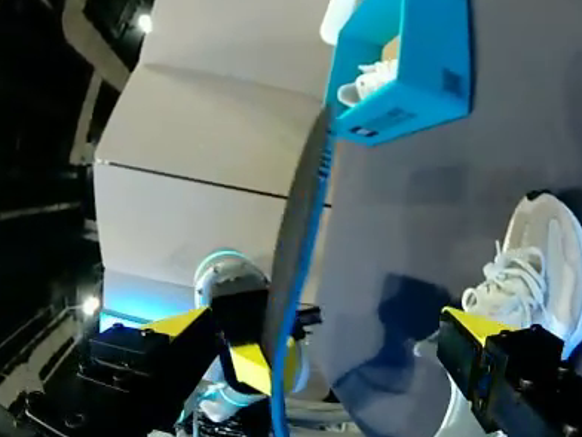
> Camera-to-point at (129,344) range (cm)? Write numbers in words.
Eight centimetres.
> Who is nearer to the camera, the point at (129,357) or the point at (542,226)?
The point at (129,357).
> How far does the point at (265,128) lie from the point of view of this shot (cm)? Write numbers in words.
One hundred seventy-seven centimetres.
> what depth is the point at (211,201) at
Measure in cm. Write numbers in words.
One hundred sixty-six centimetres.
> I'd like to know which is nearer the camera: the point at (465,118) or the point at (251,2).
The point at (465,118).
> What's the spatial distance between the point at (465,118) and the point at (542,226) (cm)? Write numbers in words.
Twenty-seven centimetres.
